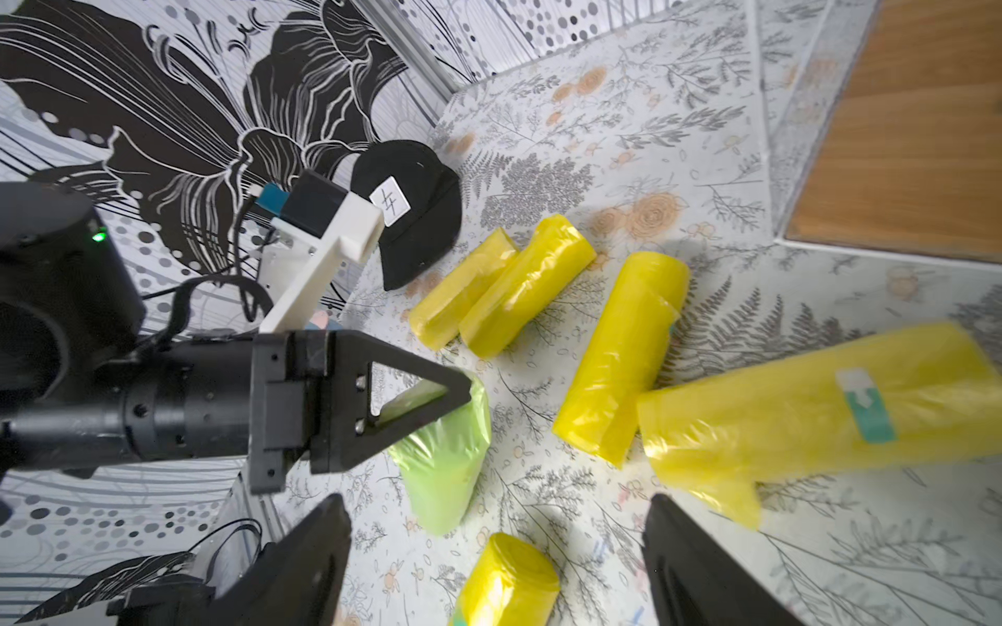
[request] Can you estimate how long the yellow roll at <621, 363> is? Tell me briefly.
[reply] The overall length of the yellow roll at <621, 363> works out to 12.9 cm.
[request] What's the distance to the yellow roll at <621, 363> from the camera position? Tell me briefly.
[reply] The camera sees the yellow roll at <621, 363> at a depth of 22.2 cm.
